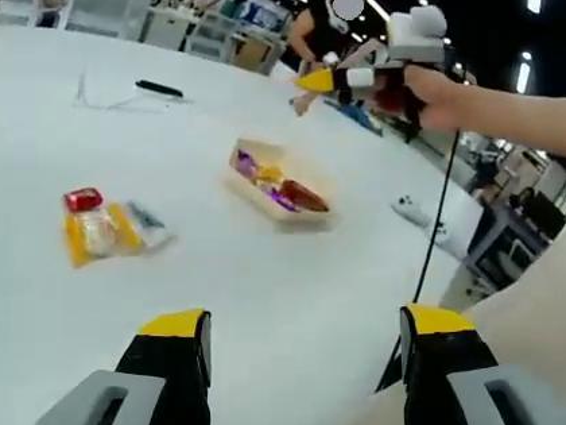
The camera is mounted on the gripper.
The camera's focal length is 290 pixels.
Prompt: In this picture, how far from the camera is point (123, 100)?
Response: 46.4 centimeters

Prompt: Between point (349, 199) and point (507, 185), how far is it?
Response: 531.2 centimeters

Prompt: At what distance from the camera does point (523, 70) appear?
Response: 270.0 centimeters

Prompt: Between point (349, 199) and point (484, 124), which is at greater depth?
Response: point (349, 199)

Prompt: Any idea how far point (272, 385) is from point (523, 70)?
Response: 484.4 centimeters

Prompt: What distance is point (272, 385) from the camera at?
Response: 21.9 centimeters

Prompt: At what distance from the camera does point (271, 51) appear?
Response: 406.7 centimeters

